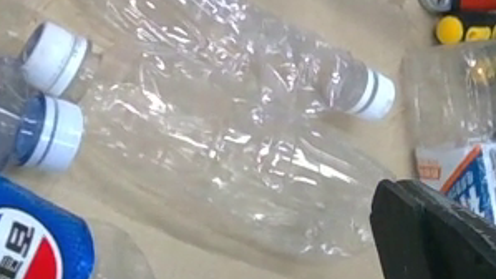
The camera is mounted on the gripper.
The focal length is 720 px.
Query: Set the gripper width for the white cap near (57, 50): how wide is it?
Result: 2.5 centimeters.
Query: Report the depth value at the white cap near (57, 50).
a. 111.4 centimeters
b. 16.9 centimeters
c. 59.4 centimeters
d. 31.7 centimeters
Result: d
